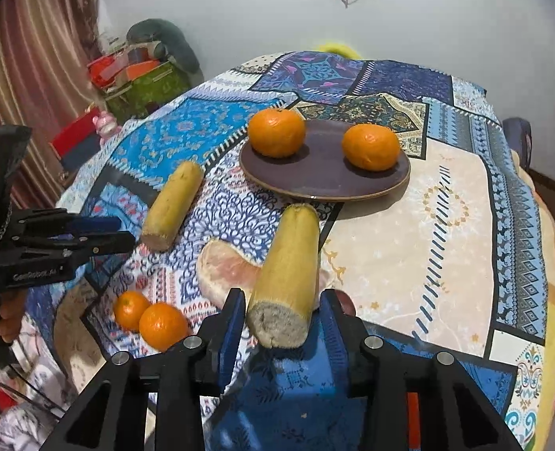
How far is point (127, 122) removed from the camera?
424 mm

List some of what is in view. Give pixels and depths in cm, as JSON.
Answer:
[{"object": "purple plate", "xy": [319, 177], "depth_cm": 25.6}, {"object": "pink pomelo slice", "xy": [224, 271], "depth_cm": 17.7}]

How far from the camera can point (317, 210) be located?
230mm

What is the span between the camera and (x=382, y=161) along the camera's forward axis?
228 mm

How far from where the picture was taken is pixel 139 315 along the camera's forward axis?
16.1cm

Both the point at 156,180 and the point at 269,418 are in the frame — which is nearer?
the point at 269,418

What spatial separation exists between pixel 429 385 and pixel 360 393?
0.078 ft

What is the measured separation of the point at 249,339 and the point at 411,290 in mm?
130

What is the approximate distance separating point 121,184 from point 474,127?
603mm

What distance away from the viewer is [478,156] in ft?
0.849

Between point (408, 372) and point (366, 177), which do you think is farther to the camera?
point (366, 177)

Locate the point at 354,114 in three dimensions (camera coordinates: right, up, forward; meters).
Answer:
(0.124, 0.181, 0.355)

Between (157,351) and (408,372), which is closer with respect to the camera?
(408,372)

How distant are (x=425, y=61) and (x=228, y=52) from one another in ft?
3.725

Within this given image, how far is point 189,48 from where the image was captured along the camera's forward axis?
3.892ft

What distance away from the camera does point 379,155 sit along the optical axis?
225 mm

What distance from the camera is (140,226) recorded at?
0.250 m

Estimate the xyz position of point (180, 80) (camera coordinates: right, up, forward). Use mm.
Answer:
(-656, 986, 1354)
